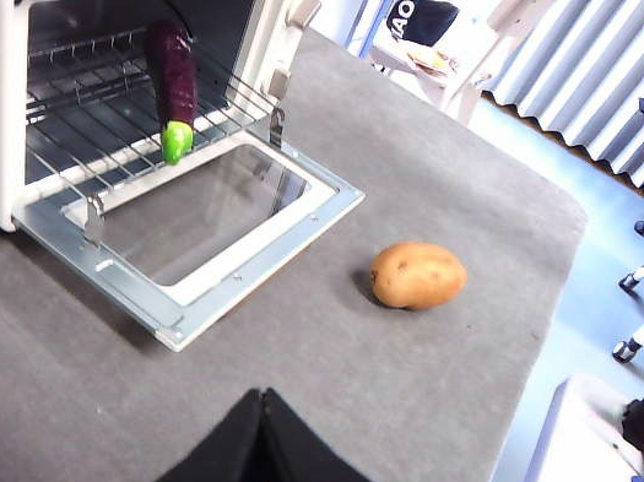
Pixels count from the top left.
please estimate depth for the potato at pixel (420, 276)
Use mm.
500 mm

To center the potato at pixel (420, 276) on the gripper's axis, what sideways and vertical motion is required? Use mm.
Right 142 mm, then down 88 mm

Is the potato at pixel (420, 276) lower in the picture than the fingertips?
No

